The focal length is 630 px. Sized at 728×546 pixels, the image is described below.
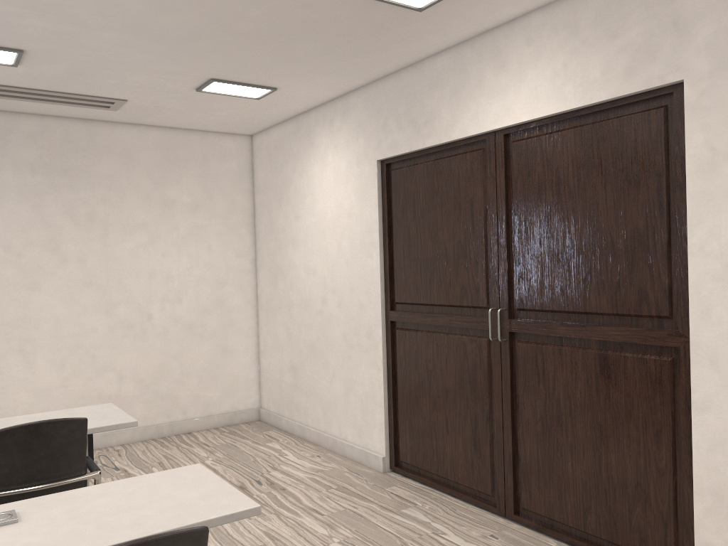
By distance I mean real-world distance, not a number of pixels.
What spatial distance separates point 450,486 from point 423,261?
153cm

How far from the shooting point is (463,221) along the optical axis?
4035 mm

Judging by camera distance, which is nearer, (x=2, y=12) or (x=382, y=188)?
(x=2, y=12)

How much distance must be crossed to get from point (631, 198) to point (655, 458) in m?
1.25

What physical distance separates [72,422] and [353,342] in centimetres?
257

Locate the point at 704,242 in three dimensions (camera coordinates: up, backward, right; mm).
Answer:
(135, -2734, 1478)

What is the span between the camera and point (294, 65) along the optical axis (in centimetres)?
427

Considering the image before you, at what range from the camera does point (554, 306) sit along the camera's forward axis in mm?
3465

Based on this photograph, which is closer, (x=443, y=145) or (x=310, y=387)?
(x=443, y=145)

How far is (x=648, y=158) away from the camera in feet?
9.81

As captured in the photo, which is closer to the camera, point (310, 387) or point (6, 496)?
point (6, 496)

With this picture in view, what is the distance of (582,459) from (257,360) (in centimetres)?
388

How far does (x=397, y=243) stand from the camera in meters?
4.61

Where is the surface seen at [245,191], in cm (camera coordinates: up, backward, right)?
(83, -644, -121)

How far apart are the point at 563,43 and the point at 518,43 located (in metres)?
0.32

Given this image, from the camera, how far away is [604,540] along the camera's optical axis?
327cm

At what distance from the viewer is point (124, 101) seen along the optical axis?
16.4 feet

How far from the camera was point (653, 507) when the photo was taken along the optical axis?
119 inches

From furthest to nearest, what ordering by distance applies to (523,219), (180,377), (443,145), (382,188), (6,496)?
1. (180,377)
2. (382,188)
3. (443,145)
4. (523,219)
5. (6,496)

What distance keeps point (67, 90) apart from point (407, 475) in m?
3.80

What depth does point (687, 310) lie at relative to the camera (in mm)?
2847

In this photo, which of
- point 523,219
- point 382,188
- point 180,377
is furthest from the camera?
point 180,377

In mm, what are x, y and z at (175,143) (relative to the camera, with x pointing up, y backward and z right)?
(1245, -6036, -1807)
